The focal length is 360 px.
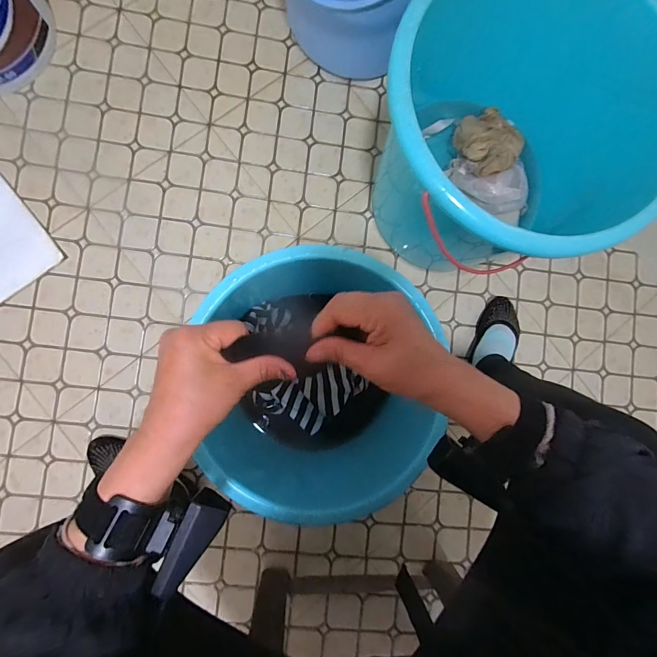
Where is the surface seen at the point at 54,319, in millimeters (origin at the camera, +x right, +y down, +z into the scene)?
(-552, -19, 716)

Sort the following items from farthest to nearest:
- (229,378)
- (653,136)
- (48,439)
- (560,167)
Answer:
1. (48,439)
2. (560,167)
3. (653,136)
4. (229,378)

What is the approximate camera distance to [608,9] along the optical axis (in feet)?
1.518

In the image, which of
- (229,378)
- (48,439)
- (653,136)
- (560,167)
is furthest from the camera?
(48,439)

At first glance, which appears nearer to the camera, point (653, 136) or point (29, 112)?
point (653, 136)

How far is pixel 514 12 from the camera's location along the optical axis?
1.723 feet

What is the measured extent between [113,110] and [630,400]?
1.293 meters

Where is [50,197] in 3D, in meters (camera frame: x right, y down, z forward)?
(-0.568, -0.267, 0.724)

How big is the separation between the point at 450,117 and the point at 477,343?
1.489ft

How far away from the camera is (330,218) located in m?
0.757

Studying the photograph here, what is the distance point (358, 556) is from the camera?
2.436ft

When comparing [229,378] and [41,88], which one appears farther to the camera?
[41,88]

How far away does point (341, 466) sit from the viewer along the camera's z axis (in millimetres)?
495

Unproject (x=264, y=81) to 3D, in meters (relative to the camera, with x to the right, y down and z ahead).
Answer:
(-0.141, -0.538, 0.766)

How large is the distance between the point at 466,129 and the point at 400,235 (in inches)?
9.07

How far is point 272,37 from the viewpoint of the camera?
0.769 meters

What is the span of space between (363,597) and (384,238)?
75.8 centimetres

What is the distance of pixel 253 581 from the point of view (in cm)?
72.6

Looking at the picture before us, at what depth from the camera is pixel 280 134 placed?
765 mm

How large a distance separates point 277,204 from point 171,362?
1.882 feet

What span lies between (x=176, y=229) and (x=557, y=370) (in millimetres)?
882

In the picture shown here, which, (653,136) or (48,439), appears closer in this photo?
(653,136)

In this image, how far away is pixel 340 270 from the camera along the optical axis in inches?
22.97
